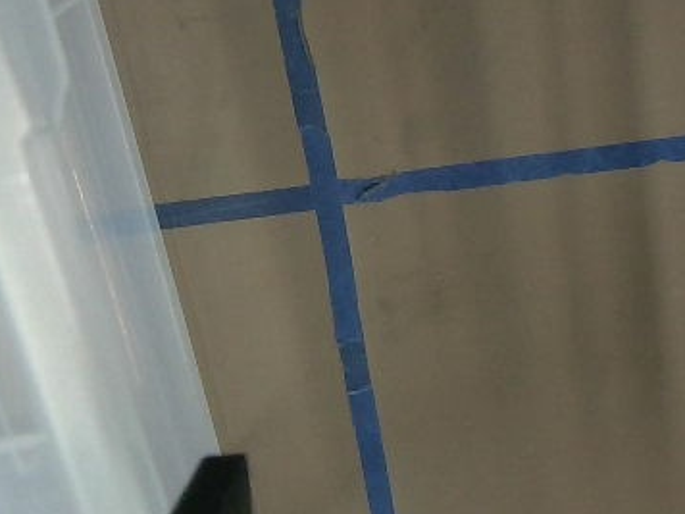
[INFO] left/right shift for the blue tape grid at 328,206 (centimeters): 5.6 to the left
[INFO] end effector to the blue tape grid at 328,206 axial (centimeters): 16.9
